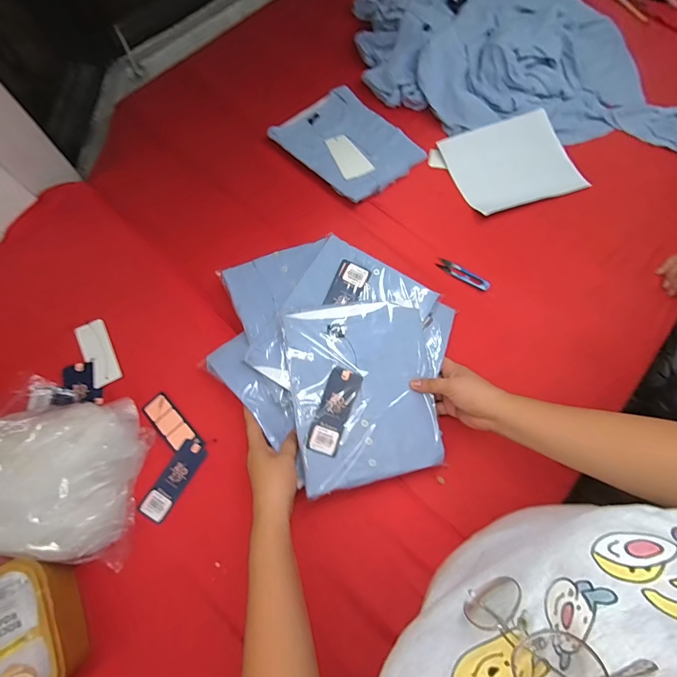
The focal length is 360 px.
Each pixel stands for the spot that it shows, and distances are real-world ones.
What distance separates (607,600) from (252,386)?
0.449 m

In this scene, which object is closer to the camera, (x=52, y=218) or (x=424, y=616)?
(x=424, y=616)

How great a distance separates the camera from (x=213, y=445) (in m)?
0.573

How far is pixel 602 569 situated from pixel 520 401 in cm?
25.3

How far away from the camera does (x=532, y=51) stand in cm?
78.2

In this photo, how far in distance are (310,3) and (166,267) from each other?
85.0 cm

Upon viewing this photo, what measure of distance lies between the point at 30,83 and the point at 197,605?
3.718 ft

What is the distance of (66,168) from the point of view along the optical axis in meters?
0.799

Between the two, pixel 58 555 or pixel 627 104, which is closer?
pixel 58 555

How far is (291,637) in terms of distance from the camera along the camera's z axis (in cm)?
37.5

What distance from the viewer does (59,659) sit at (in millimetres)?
430

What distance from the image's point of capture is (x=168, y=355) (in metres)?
0.629

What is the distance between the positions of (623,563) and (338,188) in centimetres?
66.9

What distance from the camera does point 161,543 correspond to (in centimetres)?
53.1

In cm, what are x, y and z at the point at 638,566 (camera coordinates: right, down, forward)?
(18.8, 14.3, 22.8)

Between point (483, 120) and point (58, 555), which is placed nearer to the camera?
point (58, 555)

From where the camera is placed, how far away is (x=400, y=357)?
56.1 centimetres

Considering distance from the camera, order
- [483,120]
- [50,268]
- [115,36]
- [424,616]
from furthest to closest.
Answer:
[115,36] → [483,120] → [50,268] → [424,616]

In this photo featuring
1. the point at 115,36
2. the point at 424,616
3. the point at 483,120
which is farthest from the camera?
the point at 115,36

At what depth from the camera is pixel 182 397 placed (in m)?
0.604

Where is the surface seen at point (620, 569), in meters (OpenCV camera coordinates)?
(0.180, 0.147, 0.231)

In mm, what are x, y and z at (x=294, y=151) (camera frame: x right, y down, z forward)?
(-89, -382, 741)

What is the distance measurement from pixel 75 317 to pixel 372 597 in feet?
2.220
